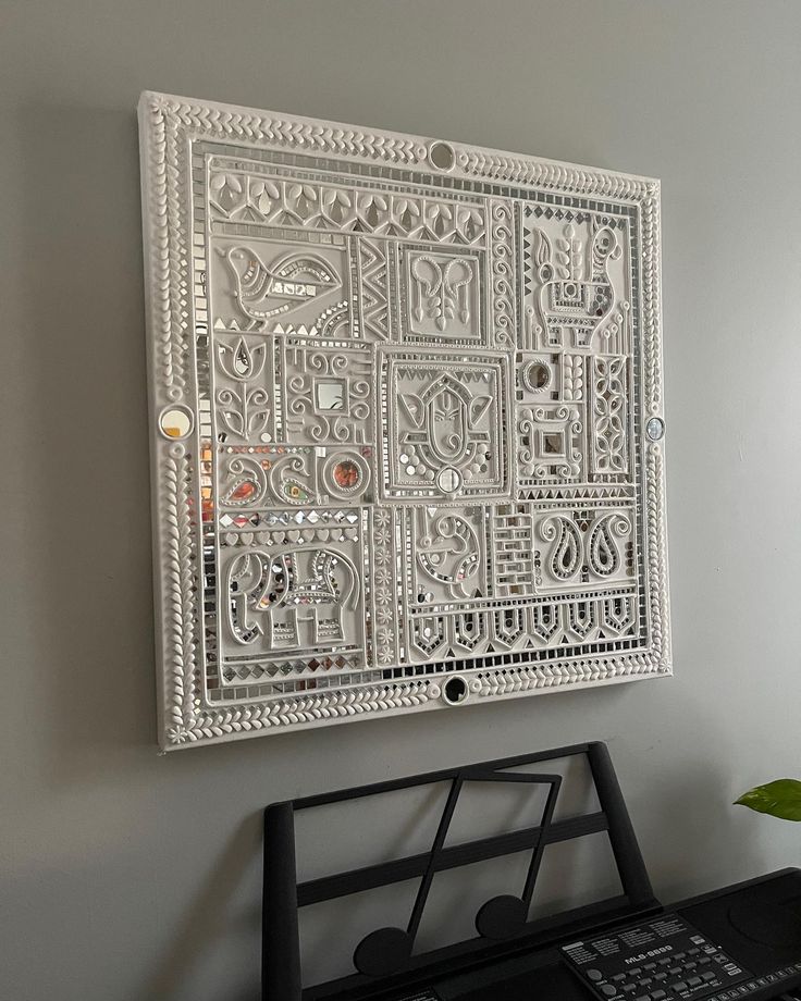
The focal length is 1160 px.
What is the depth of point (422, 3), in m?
1.242
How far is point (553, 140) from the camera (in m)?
1.317
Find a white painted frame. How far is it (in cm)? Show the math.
Location: (504, 332)
Edge pixels: (379, 131), (439, 707)
Size in the image = √((439 - 379)² + (707 - 131)²) = 579 px
True size ≈ 60.0 cm
Distance from the camera = focal length · true size / size in the image = 1160 · 60.0 / 579 = 120.2 cm
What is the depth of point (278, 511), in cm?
115.0
